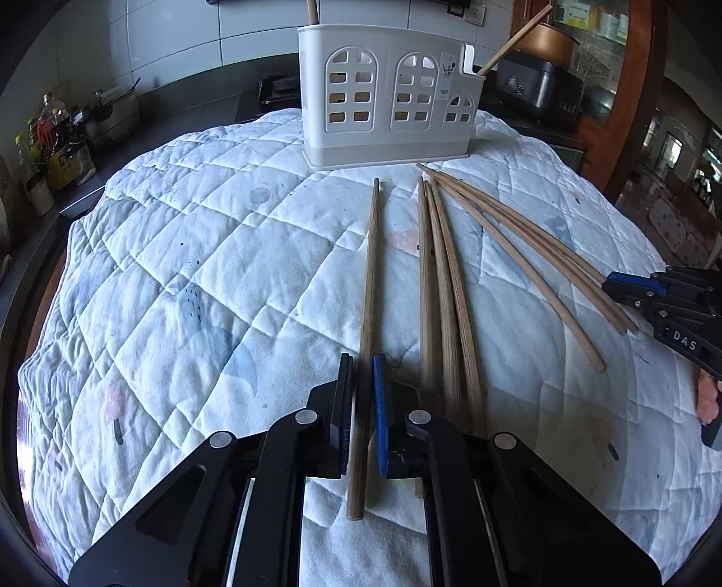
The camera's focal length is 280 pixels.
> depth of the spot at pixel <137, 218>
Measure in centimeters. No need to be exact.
20
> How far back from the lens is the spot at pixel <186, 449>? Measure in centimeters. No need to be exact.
9
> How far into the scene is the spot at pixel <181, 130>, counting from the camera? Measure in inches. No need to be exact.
18
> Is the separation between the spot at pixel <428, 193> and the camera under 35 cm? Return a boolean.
true
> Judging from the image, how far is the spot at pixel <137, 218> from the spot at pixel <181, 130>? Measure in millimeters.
442
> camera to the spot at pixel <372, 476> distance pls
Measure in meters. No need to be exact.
0.10
